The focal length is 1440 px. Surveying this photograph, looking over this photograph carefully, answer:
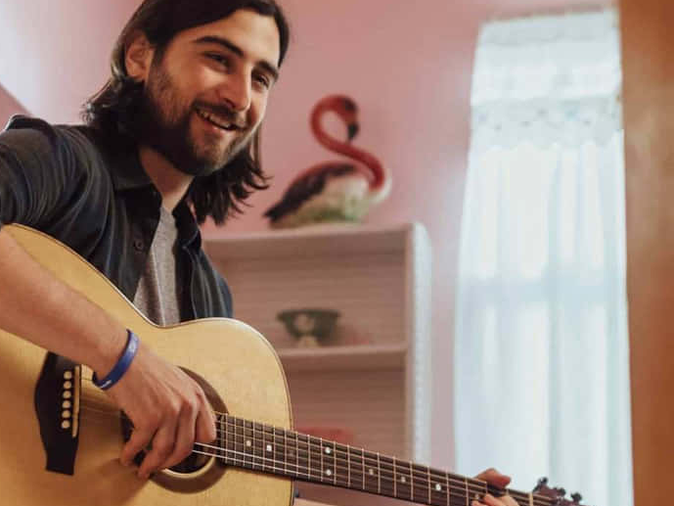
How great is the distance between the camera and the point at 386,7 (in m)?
3.97

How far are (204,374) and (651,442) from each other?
107 centimetres

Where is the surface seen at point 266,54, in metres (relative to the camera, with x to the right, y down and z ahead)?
(-0.10, -0.27, 2.00)

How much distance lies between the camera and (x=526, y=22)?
3785 millimetres

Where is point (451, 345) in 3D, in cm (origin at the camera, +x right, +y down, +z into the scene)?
(28, 23, 362)

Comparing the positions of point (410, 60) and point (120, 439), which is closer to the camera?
point (120, 439)

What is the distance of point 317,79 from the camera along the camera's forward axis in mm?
3916

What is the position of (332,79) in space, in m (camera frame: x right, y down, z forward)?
(-0.02, -0.46, 3.92)

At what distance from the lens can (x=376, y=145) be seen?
12.6 ft

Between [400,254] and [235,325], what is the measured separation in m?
1.84

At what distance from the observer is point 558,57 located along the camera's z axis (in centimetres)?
373

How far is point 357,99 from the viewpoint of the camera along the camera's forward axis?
3.89 m

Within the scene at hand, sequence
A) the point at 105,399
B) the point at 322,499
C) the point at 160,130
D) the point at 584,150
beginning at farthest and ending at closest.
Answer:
the point at 584,150, the point at 322,499, the point at 160,130, the point at 105,399

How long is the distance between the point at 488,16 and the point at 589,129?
18.3 inches

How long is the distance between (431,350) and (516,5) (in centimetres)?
96

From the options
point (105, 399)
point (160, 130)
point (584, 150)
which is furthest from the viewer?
point (584, 150)

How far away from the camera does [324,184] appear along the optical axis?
3.62 meters

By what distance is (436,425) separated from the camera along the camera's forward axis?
3543 mm

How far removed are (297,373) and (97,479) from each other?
214cm

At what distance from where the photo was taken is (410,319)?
3.48 meters

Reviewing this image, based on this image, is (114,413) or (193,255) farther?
(193,255)

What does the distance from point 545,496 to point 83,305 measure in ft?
3.22

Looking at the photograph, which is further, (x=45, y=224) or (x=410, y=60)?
(x=410, y=60)
